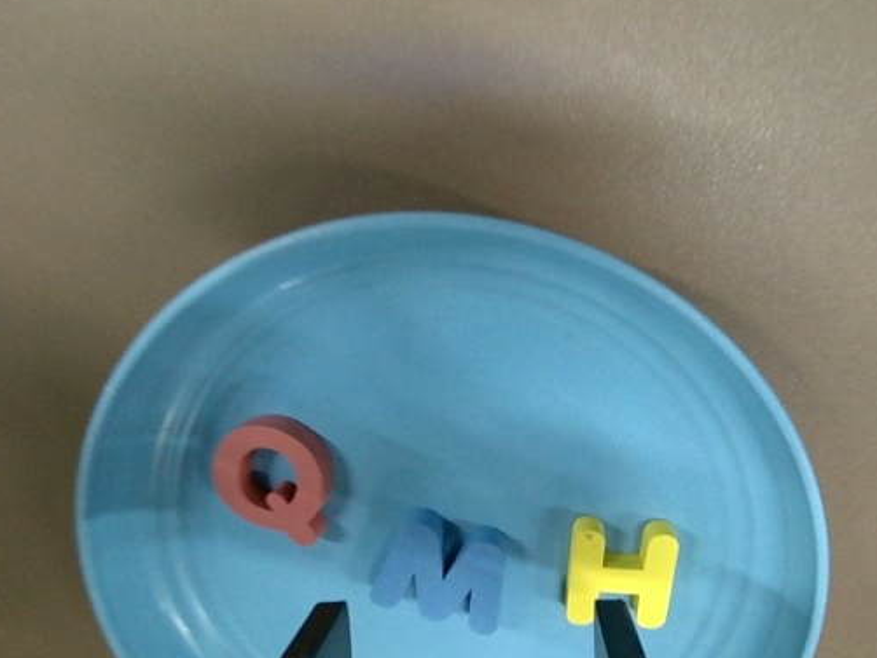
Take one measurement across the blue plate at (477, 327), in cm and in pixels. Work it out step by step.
True size ≈ 18.8 cm
Edge pixels: (75, 505), (821, 505)
Apparent size = 821 − 75 = 746 px
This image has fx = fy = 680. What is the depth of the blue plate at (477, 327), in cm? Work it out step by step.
Distance from the camera = focal length × true size ÷ apparent size = 680 × 18.8 ÷ 746 = 17.1 cm
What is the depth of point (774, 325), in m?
0.173
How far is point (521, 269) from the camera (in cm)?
16.1
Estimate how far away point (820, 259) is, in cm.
16.7
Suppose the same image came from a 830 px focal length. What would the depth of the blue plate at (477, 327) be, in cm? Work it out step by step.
Distance from the camera = focal length × true size ÷ apparent size = 830 × 18.8 ÷ 746 = 20.9 cm
